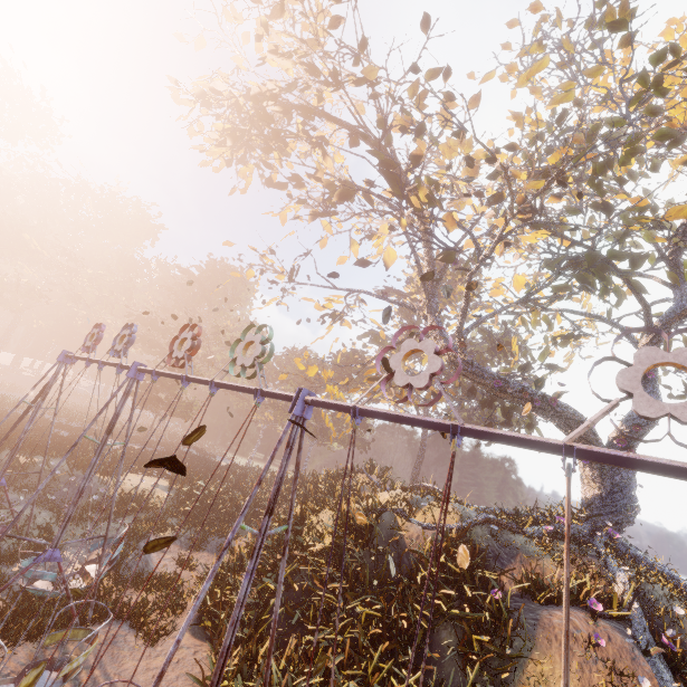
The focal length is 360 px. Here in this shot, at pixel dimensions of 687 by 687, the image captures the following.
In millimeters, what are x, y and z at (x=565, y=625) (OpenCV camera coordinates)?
(1842, 2331, 2999)

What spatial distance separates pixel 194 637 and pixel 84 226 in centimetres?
6190

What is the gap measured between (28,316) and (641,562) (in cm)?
9854

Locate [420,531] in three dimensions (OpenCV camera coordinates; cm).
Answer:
(248, 603, 1158)

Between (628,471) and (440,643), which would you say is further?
(628,471)

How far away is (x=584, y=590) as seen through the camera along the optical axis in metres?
10.1

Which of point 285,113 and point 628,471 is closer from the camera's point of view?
point 628,471

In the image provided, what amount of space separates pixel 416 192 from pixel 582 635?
13090 mm

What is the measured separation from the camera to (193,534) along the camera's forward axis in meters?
16.3

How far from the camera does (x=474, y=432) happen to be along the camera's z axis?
3968 millimetres

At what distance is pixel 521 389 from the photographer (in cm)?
1514

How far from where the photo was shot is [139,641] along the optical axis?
8868mm

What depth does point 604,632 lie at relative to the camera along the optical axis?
358 inches

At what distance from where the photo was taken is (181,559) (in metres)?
14.3

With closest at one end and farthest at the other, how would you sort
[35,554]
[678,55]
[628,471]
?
[678,55]
[35,554]
[628,471]

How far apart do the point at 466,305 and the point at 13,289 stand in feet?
206

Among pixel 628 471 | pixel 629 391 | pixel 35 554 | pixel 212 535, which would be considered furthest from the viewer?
pixel 212 535

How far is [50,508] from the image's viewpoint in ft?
49.4

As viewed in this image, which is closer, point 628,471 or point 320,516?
point 320,516

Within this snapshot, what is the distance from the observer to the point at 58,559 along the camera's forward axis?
8113 millimetres

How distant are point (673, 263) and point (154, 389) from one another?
1566 inches

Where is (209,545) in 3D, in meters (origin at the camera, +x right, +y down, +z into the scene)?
(-5.88, 8.86, 15.76)

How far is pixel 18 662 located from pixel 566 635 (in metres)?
10.1
